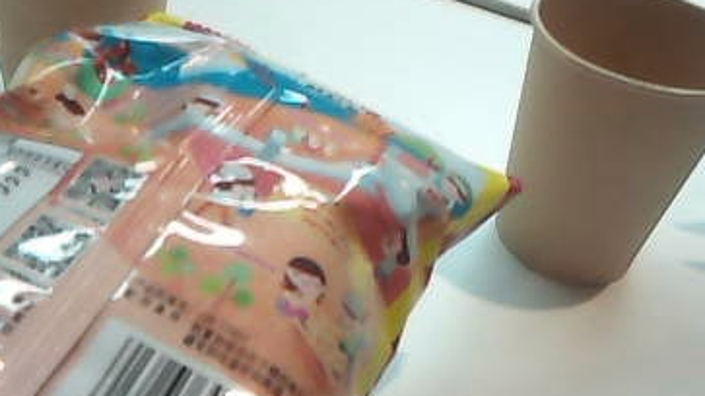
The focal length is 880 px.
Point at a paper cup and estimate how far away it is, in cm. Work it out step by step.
Position in the image: (612, 167)
Endpoints: (527, 73), (682, 183)
Size in the image = √((682 - 527)² + (183 - 73)²) = 190 px
True size ≈ 6.3 cm
Depth = focal length · true size / size in the image = 880 · 6.3 / 190 = 29.2 cm
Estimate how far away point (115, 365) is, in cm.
14.2
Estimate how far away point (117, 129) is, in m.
0.186
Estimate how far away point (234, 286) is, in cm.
15.7
